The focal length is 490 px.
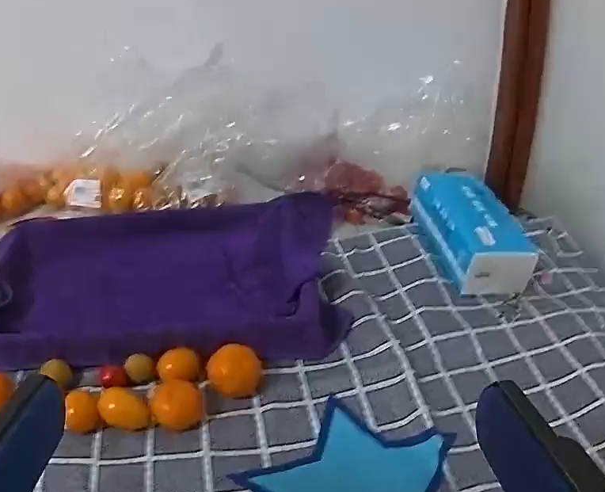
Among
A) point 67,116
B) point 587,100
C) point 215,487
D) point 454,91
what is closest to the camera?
point 215,487

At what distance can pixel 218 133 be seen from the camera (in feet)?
1.999

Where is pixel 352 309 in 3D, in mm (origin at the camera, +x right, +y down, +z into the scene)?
(49, 61, 465)

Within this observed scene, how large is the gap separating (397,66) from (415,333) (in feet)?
1.445

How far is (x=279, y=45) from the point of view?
657 millimetres

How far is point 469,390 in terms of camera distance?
0.382 metres

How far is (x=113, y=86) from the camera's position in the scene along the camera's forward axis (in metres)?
0.614

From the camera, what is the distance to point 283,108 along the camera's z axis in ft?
2.157

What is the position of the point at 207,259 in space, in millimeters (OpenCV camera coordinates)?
(-104, 15, 533)

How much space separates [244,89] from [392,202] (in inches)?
10.28

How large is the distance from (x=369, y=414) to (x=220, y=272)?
0.749 ft

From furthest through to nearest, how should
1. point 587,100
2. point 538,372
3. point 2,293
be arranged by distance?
point 587,100 > point 2,293 > point 538,372

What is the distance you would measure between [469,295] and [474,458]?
0.198 meters

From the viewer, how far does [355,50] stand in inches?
26.65

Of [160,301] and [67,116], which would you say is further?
[67,116]

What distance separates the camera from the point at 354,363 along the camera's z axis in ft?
1.355

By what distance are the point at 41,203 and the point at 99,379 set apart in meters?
0.381

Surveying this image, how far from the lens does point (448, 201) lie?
1.712 ft

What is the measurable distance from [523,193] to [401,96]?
270mm

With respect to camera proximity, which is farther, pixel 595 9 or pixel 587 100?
pixel 587 100

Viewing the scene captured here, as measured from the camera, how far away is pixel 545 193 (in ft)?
2.324

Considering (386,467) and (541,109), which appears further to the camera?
(541,109)

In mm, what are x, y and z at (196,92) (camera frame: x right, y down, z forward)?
(-142, -210, 632)
